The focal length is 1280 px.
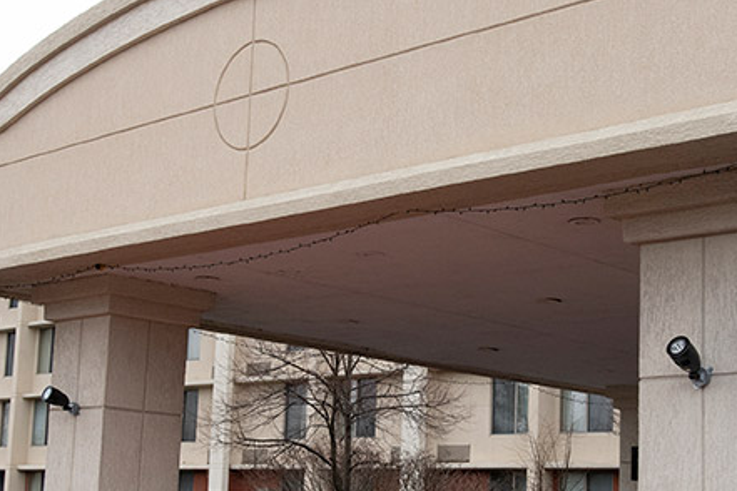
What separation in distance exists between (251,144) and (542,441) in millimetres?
27231

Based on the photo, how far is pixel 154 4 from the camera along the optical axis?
11.6 metres

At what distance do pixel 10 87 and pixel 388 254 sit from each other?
4490 mm

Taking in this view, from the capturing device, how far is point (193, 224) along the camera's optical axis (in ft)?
34.6

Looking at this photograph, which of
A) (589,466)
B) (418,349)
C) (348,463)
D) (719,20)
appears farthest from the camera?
(589,466)

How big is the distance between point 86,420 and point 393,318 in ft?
12.0

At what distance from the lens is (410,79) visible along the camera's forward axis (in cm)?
939

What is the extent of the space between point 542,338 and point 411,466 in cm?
1971

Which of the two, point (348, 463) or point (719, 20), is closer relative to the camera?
point (719, 20)

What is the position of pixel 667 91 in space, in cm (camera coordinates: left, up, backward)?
(-185, 95, -790)

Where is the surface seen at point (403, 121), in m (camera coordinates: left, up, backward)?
(-0.26, 0.90, -9.37)

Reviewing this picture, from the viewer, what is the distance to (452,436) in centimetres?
3970

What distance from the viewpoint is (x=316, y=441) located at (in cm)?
3303

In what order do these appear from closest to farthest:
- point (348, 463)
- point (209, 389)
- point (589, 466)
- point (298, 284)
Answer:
point (298, 284), point (348, 463), point (589, 466), point (209, 389)

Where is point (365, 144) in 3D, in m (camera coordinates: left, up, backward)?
(0.02, 0.74, -9.57)

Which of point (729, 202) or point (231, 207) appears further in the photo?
point (231, 207)

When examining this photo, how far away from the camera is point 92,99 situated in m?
12.1

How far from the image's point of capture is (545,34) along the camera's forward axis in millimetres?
8682

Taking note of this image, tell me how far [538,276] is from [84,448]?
4.83m

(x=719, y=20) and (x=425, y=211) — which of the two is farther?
(x=425, y=211)

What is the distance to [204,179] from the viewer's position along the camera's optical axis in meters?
10.8

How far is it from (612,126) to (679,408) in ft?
6.29

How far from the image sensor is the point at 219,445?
41.9 metres
